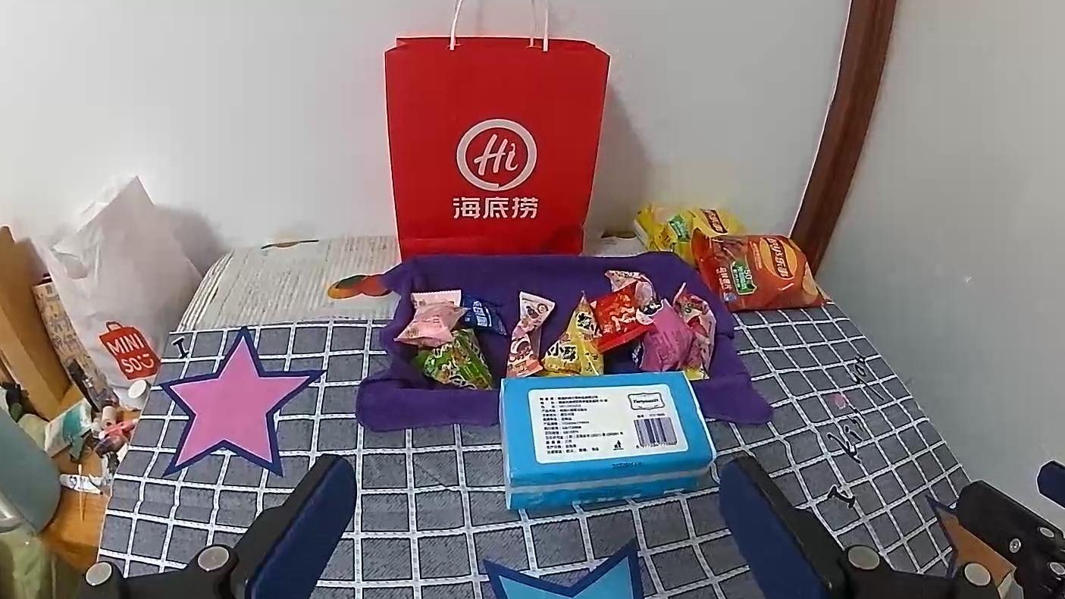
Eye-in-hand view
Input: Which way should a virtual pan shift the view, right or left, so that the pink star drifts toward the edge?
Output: Right
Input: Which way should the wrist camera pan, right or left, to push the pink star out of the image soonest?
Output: Right
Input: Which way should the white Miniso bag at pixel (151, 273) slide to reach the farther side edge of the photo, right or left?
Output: Right
